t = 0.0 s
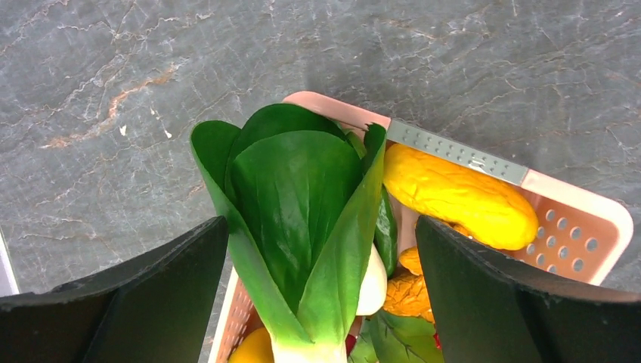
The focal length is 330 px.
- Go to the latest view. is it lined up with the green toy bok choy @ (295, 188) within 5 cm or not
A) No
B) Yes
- B
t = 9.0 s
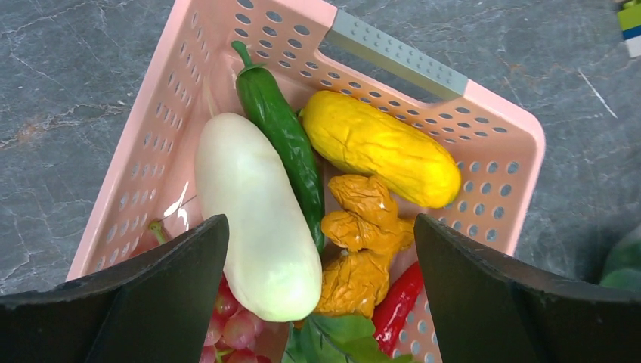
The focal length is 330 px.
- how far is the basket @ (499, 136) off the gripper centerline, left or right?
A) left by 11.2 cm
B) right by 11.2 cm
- B
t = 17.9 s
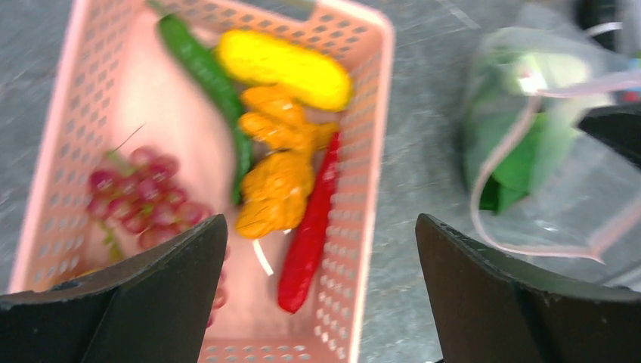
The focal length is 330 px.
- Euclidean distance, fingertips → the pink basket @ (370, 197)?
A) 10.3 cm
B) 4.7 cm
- A
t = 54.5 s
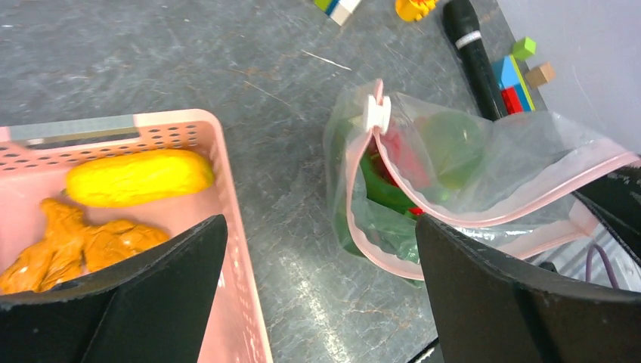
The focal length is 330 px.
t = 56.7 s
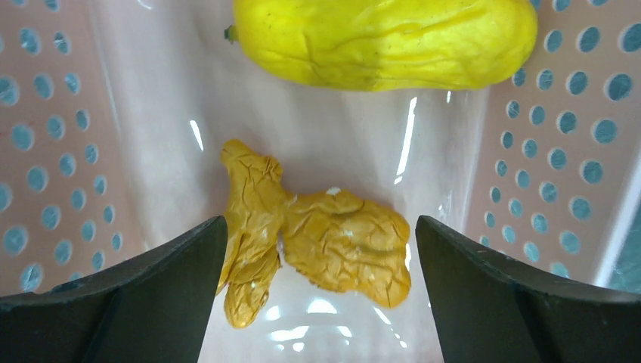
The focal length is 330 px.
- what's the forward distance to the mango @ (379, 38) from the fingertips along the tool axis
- 3.2 cm
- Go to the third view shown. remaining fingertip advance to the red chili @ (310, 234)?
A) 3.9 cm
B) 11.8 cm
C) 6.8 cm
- C
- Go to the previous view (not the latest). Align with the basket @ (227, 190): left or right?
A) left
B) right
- A
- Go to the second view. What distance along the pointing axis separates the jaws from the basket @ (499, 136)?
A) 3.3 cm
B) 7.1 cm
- B
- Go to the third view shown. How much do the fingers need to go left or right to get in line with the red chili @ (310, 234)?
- left by 1.1 cm
